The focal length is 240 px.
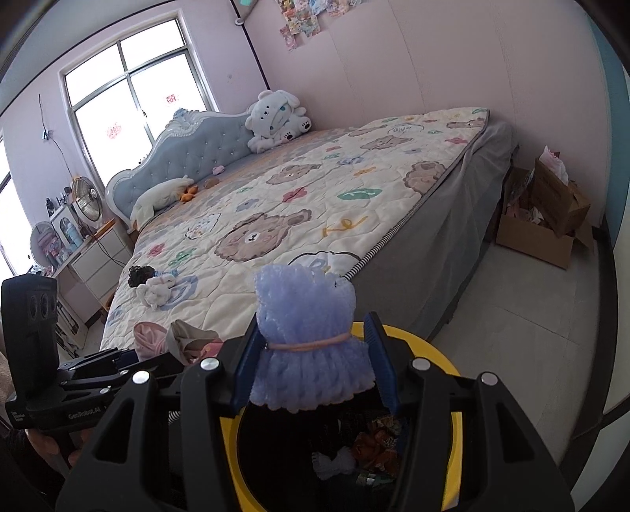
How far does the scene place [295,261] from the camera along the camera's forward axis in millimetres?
397

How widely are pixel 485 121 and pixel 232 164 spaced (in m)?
2.133

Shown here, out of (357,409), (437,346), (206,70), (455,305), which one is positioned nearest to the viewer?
(357,409)

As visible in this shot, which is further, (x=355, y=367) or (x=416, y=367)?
(x=355, y=367)

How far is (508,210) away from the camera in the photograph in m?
0.957

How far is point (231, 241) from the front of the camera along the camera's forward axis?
0.554 metres

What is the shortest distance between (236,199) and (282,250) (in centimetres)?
54.9

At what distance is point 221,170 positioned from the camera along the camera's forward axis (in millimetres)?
1985

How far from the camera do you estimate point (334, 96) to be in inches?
68.12

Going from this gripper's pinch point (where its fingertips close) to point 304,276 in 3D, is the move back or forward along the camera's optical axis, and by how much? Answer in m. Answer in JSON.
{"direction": "back", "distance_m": 0.025}

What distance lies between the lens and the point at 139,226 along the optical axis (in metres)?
1.516

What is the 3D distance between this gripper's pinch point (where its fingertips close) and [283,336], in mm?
38

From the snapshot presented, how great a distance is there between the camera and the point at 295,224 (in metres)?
0.509

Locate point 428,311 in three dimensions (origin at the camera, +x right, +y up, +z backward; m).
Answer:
(0.268, -0.133, -0.524)

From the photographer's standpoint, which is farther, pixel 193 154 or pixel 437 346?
pixel 193 154

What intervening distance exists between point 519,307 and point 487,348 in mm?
243

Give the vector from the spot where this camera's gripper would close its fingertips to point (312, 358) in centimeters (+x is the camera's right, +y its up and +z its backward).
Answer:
(-0.3, -0.8, 3.0)

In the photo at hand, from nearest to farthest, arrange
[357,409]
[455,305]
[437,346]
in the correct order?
1. [357,409]
2. [437,346]
3. [455,305]

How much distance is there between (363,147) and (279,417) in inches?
39.69

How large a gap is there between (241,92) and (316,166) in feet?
6.902

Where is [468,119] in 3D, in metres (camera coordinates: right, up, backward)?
(0.770, 0.692, -0.904)

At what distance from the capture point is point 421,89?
1.156 meters

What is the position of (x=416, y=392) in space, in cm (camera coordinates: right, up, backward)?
(3.3, -4.5, -6.6)

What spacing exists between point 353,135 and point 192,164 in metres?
1.576

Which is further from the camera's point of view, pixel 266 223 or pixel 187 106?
pixel 187 106

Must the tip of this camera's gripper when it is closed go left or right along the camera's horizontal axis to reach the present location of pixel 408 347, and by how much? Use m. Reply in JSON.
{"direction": "right", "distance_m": 0.036}

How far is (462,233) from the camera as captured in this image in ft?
1.784
